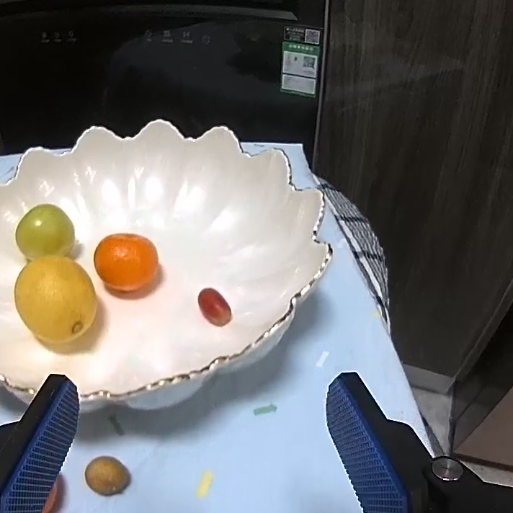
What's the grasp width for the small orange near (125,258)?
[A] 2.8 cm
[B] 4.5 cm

B

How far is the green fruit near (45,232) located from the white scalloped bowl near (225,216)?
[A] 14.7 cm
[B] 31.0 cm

A

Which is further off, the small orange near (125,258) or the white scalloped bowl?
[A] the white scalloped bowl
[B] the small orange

A

